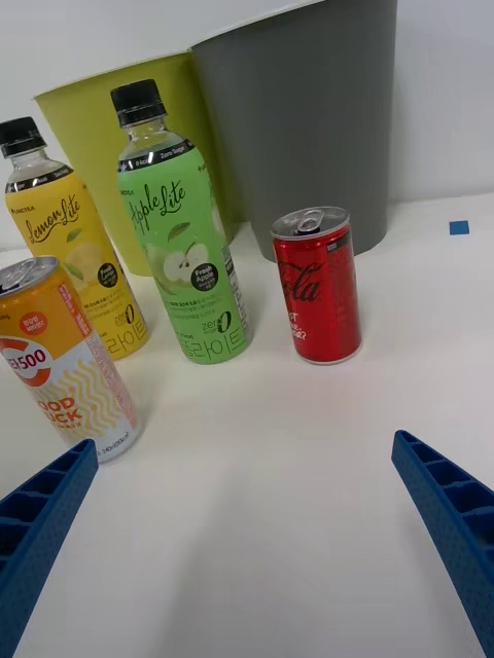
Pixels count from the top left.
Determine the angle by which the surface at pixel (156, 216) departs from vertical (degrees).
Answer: 4°.
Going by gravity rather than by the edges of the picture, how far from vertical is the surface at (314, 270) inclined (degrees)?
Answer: 1°.
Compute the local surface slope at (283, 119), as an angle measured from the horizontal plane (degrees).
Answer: 82°.
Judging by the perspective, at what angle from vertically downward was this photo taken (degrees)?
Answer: 58°.
